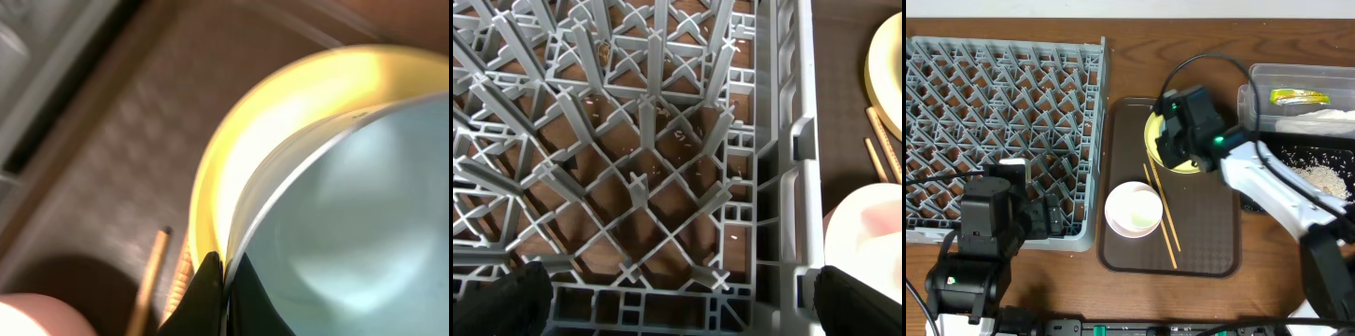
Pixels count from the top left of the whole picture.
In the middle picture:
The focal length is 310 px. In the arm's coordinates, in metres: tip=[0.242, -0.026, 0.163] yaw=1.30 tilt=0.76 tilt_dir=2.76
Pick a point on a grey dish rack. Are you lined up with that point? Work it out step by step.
Grey dish rack: at (660, 162)
Spot straight below the gripper: (658, 270)
Gap right in the image ≈ -0.001 m
Gap up in the image ≈ 0.093 m
Image right, in the arm's axes = (cos(yaw), sin(yaw)) = (cos(1.30), sin(1.30)) = (0.267, 0.964)
Image up, in the arm's axes = (-sin(yaw), cos(yaw)) = (-0.964, 0.267)
Move = gap right × image right + gap up × image up = -0.001 × (0.267, 0.964) + 0.093 × (-0.964, 0.267) = (-0.090, 0.024) m
Target = tip + move = (0.242, -0.026) + (-0.090, 0.024) = (0.152, -0.002) m
Distance to move = √((-0.090)² + 0.024²) = 0.093 m
Lined up (within 0.02 m)? 0.093 ≥ 0.02, so no
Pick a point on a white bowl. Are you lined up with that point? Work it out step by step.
White bowl: at (878, 222)
Spot straight below the gripper: (658, 270)
Gap right in the image ≈ 0.170 m
Gap up in the image ≈ 0.038 m
Image right, in the arm's axes = (cos(yaw), sin(yaw)) = (cos(1.30), sin(1.30)) = (0.267, 0.964)
Image up, in the arm's axes = (-sin(yaw), cos(yaw)) = (-0.964, 0.267)
Move = gap right × image right + gap up × image up = 0.170 × (0.267, 0.964) + 0.038 × (-0.964, 0.267) = (0.009, 0.174) m
Target = tip + move = (0.242, -0.026) + (0.009, 0.174) = (0.251, 0.148) m
Distance to move = √(0.009² + 0.174²) = 0.174 m
Lined up (within 0.02 m)? 0.174 ≥ 0.02, so no
